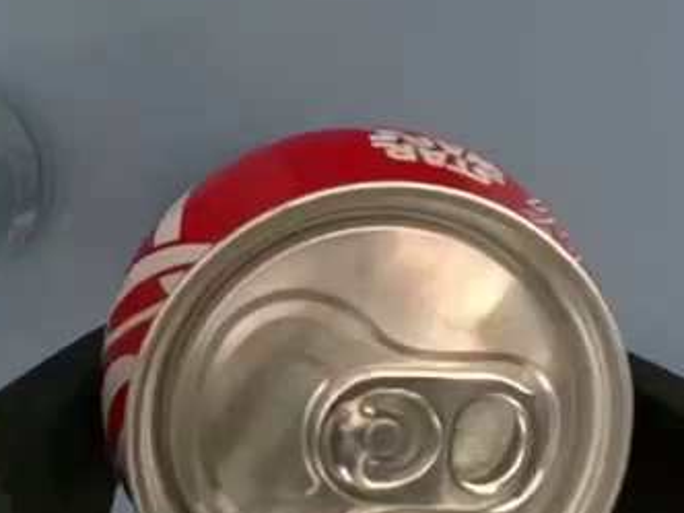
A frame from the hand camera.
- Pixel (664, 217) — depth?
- 21.5 centimeters
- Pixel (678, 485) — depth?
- 7.6 centimeters
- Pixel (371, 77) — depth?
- 18.9 centimeters
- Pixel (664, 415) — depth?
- 7.9 centimeters
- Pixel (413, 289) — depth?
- 7.7 centimeters
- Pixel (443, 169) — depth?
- 8.1 centimeters
